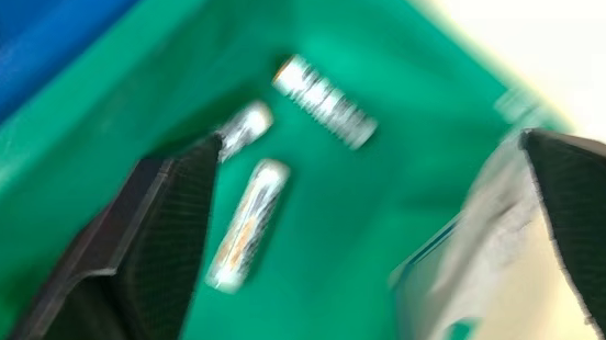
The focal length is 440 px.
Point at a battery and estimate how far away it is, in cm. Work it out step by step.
Location: (296, 79)
Opposite edges: (282, 67), (368, 139)
Size in pixels = sqrt((368 - 282)^2 + (139 - 67)^2) = 112 px
Physical size: about 5.0 cm
Depth = focal length * physical size / size in pixels = 440 * 5.0 / 112 = 19.6 cm
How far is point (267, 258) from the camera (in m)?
0.177
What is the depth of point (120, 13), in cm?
11.6
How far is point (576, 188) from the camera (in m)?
0.080
